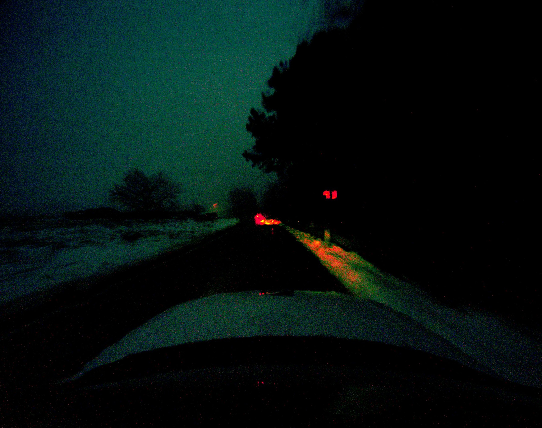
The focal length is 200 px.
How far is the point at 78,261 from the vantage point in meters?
6.29

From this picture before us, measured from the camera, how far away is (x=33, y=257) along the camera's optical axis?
268 inches

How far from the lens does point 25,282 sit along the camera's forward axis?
14.8ft

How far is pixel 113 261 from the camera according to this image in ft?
20.8

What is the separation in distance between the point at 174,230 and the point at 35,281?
13913 millimetres

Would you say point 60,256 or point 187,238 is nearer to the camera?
point 60,256

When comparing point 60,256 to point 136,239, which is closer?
point 60,256

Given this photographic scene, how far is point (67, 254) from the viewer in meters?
7.39

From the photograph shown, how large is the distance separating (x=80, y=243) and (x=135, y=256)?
17.0ft

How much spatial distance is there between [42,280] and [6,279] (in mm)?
771

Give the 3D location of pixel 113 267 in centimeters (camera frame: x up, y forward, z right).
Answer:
(-150, 564, -447)

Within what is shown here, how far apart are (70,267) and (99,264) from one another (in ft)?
2.02

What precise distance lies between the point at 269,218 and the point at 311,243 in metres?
14.3

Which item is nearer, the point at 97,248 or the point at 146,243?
the point at 97,248

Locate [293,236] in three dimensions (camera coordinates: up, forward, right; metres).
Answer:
(-1.59, 13.55, 1.23)

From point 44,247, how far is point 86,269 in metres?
5.33

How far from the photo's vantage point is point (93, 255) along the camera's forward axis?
277 inches

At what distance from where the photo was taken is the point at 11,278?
4.74 metres

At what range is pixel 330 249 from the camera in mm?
8105

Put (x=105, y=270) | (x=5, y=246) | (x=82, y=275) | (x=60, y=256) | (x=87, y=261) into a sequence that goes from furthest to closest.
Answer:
(x=5, y=246)
(x=60, y=256)
(x=87, y=261)
(x=105, y=270)
(x=82, y=275)

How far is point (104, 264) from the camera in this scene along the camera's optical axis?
600 cm

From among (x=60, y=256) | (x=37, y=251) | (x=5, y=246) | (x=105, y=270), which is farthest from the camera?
(x=5, y=246)

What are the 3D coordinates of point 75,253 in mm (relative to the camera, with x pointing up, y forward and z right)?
(-1501, 7522, -7401)
